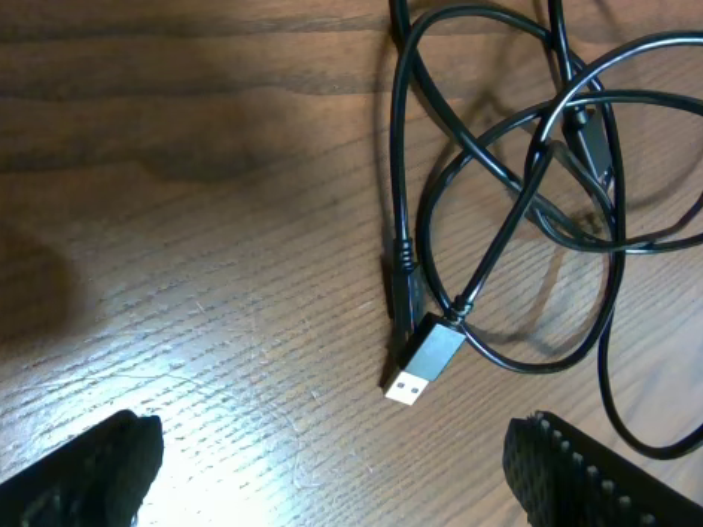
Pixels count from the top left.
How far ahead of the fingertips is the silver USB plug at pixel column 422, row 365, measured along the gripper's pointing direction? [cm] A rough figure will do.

6 centimeters

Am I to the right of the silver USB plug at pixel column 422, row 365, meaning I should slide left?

No

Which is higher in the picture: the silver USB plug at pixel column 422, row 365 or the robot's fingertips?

The silver USB plug at pixel column 422, row 365

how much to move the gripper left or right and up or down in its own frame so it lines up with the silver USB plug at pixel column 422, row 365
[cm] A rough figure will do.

Right by 3 centimeters; down by 3 centimeters

